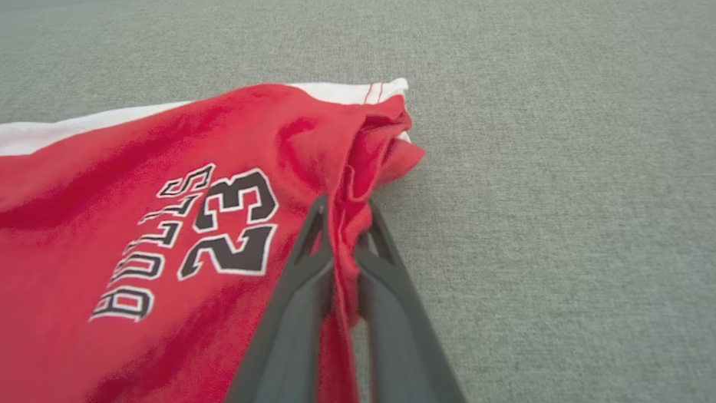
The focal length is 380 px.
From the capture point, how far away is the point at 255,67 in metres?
0.224

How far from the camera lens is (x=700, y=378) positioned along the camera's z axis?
0.455 ft

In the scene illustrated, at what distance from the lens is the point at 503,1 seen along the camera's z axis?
10.58 inches

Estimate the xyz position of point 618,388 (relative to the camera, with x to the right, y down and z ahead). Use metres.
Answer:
(0.088, 0.063, 0.137)

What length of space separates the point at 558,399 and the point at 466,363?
0.031m

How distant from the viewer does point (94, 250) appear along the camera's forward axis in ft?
0.432

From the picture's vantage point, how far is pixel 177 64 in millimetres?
230

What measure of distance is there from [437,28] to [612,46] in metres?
0.109

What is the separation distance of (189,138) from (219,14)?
0.563 ft

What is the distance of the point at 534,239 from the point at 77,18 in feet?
1.166

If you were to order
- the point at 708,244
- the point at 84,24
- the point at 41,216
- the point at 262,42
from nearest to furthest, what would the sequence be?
the point at 41,216 → the point at 708,244 → the point at 262,42 → the point at 84,24

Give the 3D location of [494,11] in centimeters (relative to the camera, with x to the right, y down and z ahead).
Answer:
(9.5, -13.3, 26.1)

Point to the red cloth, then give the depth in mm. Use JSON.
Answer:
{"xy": [146, 208], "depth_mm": 134}

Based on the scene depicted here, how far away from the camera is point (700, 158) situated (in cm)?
19.1

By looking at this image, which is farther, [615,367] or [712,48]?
[712,48]

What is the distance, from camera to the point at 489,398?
5.28 inches

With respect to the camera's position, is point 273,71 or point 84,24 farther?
point 84,24

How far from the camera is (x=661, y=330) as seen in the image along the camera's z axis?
0.482 ft
